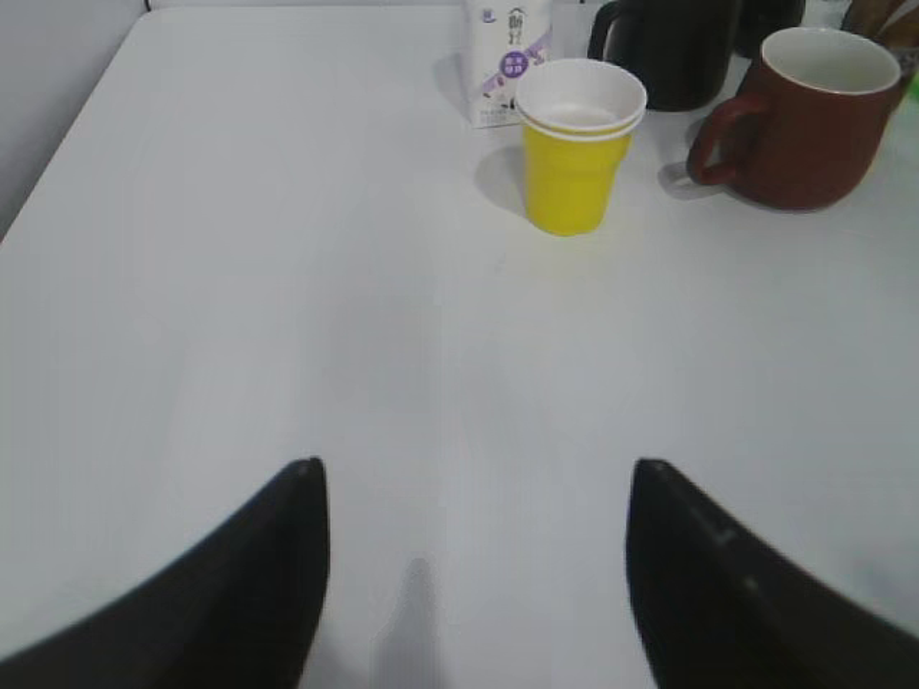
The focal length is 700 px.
Which way is the yellow cup at (582,106) from the gripper, left or right?
I'm going with right.
Is the yellow cup at (582,106) still farther away than 60 centimetres along the line the tool tip is pointing?
No
tell me up or down in the wrist image to point at the yellow cup at (582,106)
Go up.
